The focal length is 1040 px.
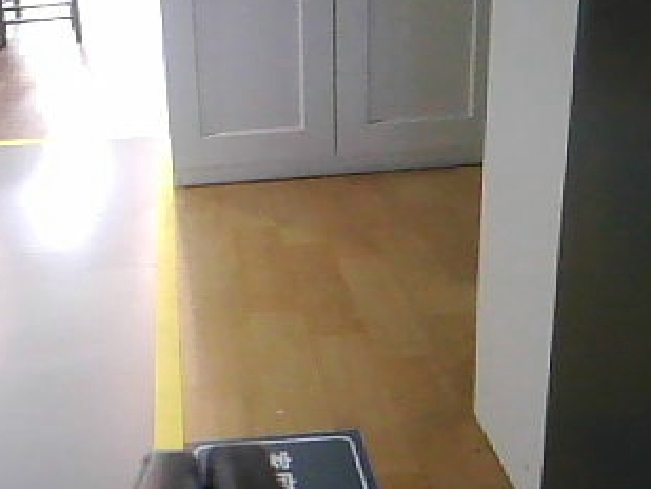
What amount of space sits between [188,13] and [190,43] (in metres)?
0.080

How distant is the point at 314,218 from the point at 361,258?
0.233 metres

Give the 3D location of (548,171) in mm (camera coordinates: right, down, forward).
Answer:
(278, -91, 1357)

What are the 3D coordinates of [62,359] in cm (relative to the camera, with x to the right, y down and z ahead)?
(-51.7, 22.7, 199.5)

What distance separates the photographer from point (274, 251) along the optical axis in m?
2.354

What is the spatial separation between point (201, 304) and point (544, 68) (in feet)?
3.360

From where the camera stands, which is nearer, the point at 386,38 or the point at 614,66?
the point at 614,66

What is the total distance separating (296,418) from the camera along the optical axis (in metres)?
1.791

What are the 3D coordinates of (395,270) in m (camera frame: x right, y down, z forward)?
(0.147, 0.057, 2.267)

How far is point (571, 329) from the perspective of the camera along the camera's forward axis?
1.194 metres

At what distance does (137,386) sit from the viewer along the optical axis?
6.263 feet

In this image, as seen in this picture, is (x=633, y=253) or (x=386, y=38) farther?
(x=386, y=38)

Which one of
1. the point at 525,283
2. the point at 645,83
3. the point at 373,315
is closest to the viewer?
the point at 645,83

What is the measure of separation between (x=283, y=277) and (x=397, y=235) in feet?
1.053

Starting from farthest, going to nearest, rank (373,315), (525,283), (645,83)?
(373,315) → (525,283) → (645,83)

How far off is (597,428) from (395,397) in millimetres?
716

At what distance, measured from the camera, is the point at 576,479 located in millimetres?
1231

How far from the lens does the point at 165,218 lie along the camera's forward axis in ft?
8.374

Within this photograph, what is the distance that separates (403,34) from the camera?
2651 millimetres

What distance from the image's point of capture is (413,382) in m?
1.876

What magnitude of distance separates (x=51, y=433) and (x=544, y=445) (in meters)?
0.868

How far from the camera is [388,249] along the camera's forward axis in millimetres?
2360
